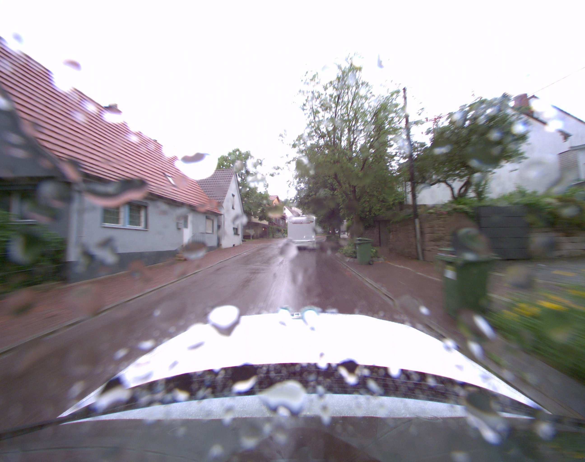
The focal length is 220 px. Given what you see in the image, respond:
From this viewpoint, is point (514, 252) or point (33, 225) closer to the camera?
point (33, 225)

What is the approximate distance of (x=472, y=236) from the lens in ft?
31.0

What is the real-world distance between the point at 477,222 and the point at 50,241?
1477cm

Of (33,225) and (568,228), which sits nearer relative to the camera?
(33,225)

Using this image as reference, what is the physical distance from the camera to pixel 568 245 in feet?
30.1

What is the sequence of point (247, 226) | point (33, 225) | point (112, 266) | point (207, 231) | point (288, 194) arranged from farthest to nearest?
1. point (247, 226)
2. point (288, 194)
3. point (207, 231)
4. point (112, 266)
5. point (33, 225)

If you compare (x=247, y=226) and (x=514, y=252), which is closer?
(x=514, y=252)

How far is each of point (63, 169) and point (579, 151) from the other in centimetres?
2491

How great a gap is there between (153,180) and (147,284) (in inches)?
252

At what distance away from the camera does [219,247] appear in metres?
16.9

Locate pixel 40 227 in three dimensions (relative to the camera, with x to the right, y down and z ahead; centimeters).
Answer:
(-754, -8, 645)

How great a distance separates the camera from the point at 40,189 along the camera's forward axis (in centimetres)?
652

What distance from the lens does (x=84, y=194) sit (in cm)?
670

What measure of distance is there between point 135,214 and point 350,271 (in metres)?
8.86

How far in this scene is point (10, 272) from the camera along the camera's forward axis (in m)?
5.30

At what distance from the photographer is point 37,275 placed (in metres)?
5.91

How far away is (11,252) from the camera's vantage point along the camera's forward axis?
17.7 ft

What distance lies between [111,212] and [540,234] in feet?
56.2

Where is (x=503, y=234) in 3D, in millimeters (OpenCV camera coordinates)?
(8633, 212, 9115)

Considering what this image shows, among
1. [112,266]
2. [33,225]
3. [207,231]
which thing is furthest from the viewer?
[207,231]

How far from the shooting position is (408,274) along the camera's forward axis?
23.2 ft

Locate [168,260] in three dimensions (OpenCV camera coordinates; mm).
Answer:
(-6268, 1496, 10694)

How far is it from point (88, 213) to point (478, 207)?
1482 centimetres
